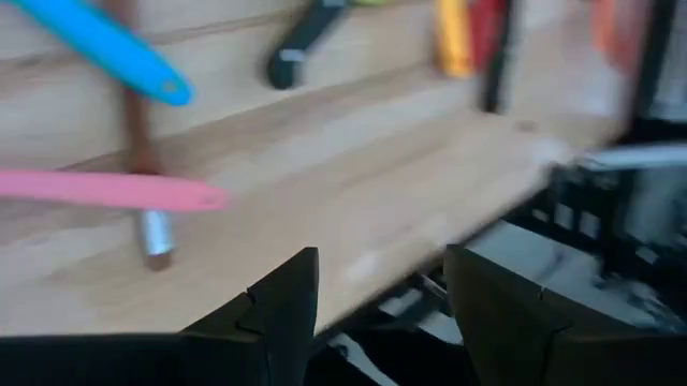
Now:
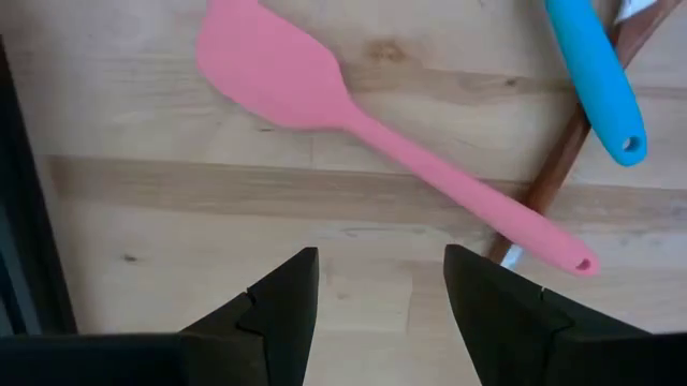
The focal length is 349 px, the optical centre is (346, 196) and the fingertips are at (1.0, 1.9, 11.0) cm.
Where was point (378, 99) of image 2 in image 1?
out of view
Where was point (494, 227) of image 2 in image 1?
[119, 205]
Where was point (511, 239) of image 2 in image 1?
[140, 208]
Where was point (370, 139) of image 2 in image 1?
out of view
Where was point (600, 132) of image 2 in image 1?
[138, 86]
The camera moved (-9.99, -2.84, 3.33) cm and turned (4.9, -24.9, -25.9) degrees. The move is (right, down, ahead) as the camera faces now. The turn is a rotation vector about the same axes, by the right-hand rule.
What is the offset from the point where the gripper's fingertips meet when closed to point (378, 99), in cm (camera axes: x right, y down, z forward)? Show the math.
Same point in image 1: out of view, so can't triangulate
Depth by eye ~ 15.4 cm
Right of the camera = (x - centre x) * depth / focal length = (378 - 346) * 15.4 / 349 = 1.4 cm
Down from the camera = (y - centre y) * depth / focal length = (99 - 196) * 15.4 / 349 = -4.3 cm
Offset = (right, down, depth) - fingertips = (1.4, -4.3, 15.4) - (1.0, 1.9, 11.0) = (0.4, -6.2, 4.4) cm
Would the fingertips close on that exact spot? no
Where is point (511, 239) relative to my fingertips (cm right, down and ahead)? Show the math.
Same point in image 1: (140, 208)
Lens distortion: small
Corrected for the turn = (140, 208) rotated by (-4.9, 24.9, 25.9) degrees = (314, 186)
Parallax in x = 314 - 511 = -197 px
Pixels from centre = 314 - 346 = -32 px
Depth = (focal length * move right - pixels from centre * move ahead) / parallax = (349 * (-9.99) - (-32) * 3.33) / (-197) = (-3486.51 - (-106.56)) / (-197) = -3379.95 / (-197) = 17.2 cm
Right of the camera = (x - centre x) * depth / focal length = (511 - 346) * 17.2 / 349 = 8.1 cm
Down from the camera = (y - centre y) * depth / focal length = (239 - 196) * 17.2 / 349 = 2.1 cm
Offset = (right, down, depth) - fingertips = (8.1, 2.1, 17.2) - (1.0, 1.9, 11.0) = (7.1, 0.2, 6.2) cm
Would the fingertips close on that exact spot? no
